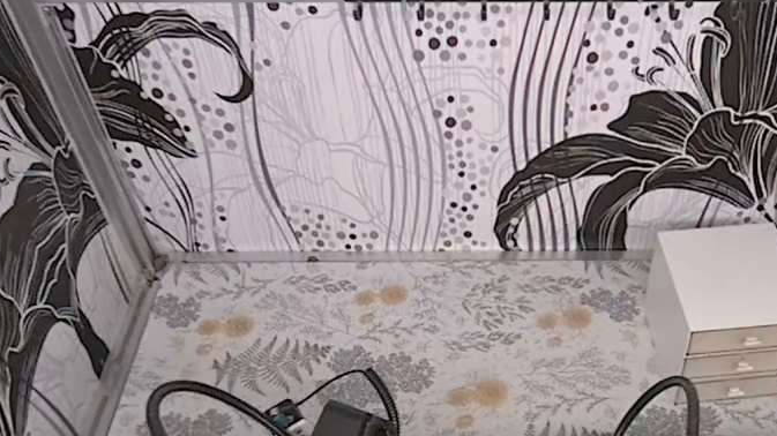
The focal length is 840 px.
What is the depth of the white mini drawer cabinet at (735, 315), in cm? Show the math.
Opposite edges: (731, 229), (739, 401)
True size ≈ 21.5 cm
Apparent size = √((739 - 731)² + (401 - 229)²) = 172 px
Distance = focal length × true size / apparent size = 840 × 21.5 / 172 = 105.0 cm
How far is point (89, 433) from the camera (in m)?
1.11
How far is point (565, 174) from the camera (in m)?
1.18
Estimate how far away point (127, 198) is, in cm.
117.2
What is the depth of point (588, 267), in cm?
122.9
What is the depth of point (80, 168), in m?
1.10
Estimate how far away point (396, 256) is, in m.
1.28
